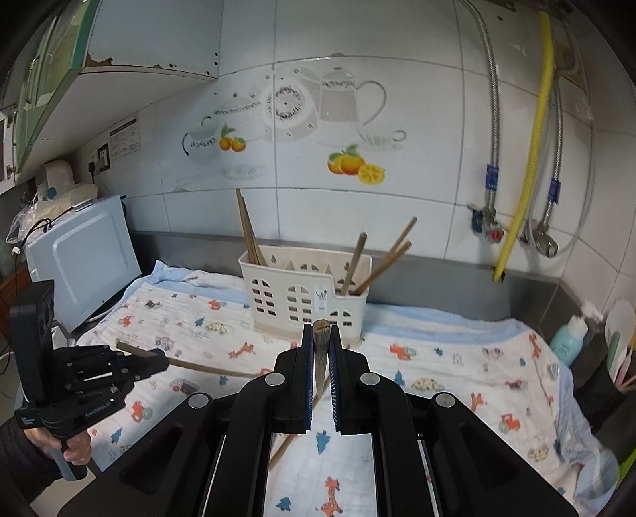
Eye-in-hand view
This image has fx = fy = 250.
Operator: Estimate how far from the lens the point at [148, 402] is. Give it in cm. Round it.
Robot: Around 26 cm.
Operator: Estimate how far from the lens the cream plastic utensil holder at [306, 295] is. Give it in cm. Round it.
Robot: Around 35 cm.
Operator: Estimate how far from the lens the point at [195, 299] is. Give it in cm. Round it.
Robot: Around 50 cm.
Operator: Estimate how far from the lens the point at [175, 108] is. Give it in cm. Round it.
Robot: Around 42 cm.
Operator: Estimate how far from the lens the point at [311, 75] is. Give it in cm. Round it.
Robot: Around 34 cm.
